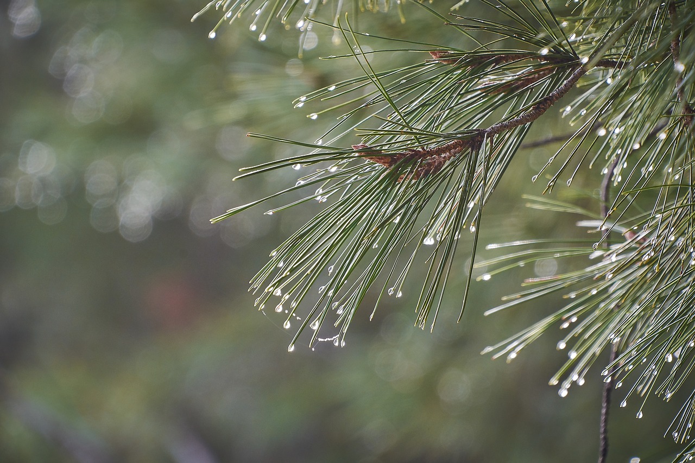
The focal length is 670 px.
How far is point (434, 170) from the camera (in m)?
0.30
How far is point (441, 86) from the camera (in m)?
0.32
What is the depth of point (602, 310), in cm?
34.2
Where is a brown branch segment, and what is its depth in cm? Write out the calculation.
Position in the image: (461, 145)
Endpoints: (367, 159), (586, 71)
Apparent size = √((586 - 367)² + (159 - 71)²) = 236 px
True size ≈ 10.5 cm
Depth = focal length · true size / apparent size = 670 · 10.5 / 236 = 29.8 cm
